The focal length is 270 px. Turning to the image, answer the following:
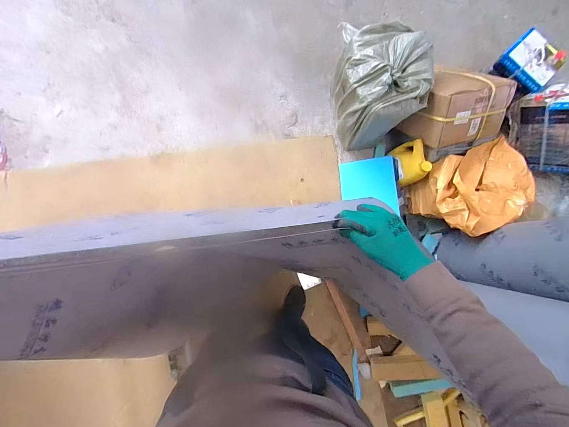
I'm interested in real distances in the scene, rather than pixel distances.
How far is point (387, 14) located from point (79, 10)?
1.757 metres

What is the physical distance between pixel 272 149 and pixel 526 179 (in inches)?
49.00

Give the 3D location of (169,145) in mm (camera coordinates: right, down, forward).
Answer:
(-627, -369, 1457)

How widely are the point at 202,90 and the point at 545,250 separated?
1.692 m

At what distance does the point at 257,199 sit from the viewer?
4.955 ft

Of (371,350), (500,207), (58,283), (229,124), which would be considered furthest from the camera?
(229,124)

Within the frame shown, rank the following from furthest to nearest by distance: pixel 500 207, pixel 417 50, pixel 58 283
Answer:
1. pixel 500 207
2. pixel 417 50
3. pixel 58 283

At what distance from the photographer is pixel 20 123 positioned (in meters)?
1.400

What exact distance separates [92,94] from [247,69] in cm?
84.7

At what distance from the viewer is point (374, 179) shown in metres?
1.447

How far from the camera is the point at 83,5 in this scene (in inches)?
58.40

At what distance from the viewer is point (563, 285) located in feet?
2.855

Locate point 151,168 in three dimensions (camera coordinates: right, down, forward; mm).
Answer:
(-713, -240, 1436)

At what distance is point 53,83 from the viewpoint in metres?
1.449

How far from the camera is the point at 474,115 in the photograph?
114.4 centimetres

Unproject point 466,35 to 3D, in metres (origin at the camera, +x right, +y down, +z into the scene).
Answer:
(1.138, -1.114, 1.674)

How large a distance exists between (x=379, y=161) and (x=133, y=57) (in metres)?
1.470

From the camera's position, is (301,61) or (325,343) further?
(301,61)

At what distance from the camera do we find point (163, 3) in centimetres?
152.5

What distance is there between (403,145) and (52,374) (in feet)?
6.563

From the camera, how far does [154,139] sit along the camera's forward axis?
1457mm

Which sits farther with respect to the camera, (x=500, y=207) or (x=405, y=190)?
(x=405, y=190)

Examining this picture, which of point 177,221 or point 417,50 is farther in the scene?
point 417,50
